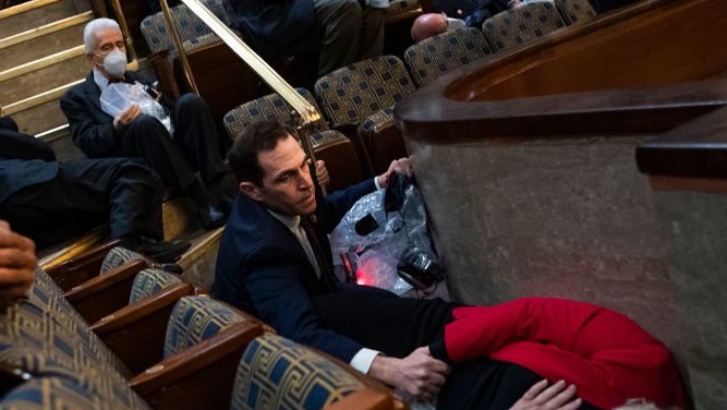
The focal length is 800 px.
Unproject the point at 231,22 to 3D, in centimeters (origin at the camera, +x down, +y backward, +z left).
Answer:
(-68, -298, 49)

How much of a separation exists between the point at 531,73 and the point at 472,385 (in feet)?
2.24

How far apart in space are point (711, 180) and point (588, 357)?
0.44 metres

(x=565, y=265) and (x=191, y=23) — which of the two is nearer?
(x=565, y=265)

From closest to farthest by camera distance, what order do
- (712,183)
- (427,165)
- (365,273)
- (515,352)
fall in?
(712,183) → (515,352) → (427,165) → (365,273)

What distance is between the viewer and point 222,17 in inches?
120

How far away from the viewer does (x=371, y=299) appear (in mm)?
1344

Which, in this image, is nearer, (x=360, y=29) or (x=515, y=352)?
(x=515, y=352)

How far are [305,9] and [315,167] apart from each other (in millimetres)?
1155

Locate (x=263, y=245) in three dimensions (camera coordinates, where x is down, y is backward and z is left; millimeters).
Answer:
(70, -1365, 173)

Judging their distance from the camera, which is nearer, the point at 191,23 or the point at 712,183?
the point at 712,183

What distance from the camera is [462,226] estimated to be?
1.31 m

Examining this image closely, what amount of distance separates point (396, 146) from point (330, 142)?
21 centimetres

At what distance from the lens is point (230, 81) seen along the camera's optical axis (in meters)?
2.80

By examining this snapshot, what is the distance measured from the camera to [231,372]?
91 centimetres

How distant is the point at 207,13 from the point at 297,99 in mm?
563

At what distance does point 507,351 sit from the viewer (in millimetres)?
1126

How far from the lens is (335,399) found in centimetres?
72

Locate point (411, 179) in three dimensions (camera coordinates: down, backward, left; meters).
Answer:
(-0.05, -1.54, -0.09)

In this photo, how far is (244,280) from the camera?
1399 millimetres

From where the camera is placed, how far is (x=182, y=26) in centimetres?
306

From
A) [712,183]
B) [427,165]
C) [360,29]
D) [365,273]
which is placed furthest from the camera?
[360,29]

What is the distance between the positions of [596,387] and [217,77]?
6.59 feet
